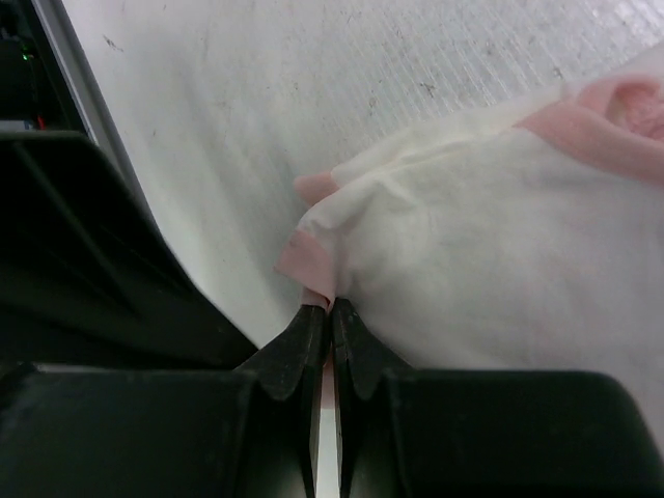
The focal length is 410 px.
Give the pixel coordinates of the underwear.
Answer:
[488, 260]

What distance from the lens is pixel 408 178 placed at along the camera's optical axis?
0.126 metres

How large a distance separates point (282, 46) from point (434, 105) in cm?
6.9

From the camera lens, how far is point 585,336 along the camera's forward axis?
101mm

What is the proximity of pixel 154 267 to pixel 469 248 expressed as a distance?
0.292ft

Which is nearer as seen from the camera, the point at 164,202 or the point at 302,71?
the point at 302,71

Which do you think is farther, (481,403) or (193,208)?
(193,208)

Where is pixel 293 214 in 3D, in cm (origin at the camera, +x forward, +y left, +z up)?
(16.9, 1.5, 1.4)

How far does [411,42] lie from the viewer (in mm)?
118

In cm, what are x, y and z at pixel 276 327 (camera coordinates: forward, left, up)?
(19.5, 2.5, -3.8)

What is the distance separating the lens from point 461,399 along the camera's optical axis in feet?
0.105

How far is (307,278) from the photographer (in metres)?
0.147

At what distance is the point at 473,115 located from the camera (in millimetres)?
110

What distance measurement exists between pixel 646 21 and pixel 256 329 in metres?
0.182

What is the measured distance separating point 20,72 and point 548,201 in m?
0.383

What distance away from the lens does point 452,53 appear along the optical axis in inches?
4.37

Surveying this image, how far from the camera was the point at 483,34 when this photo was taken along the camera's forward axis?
0.104 meters

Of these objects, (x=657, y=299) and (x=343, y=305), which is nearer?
(x=657, y=299)
